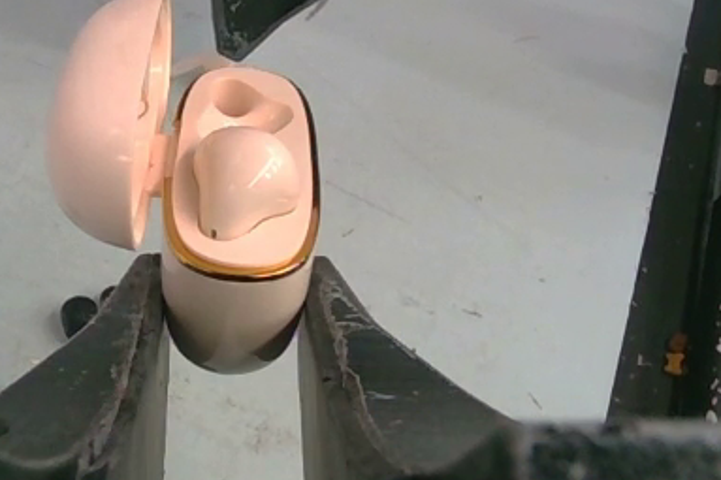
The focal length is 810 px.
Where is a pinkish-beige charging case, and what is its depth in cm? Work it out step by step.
Position in the image: (230, 168)
Opposite edges: (82, 34), (304, 297)
Size in pixels = √((304 - 82)² + (297 - 34)²) = 344 px
Real size ≈ 4.9 cm
Distance from the camera = focal length · real size / size in pixels = 810 · 4.9 / 344 = 11.5 cm
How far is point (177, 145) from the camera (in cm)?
12.0
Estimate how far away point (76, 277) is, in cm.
30.5
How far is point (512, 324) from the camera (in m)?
0.31
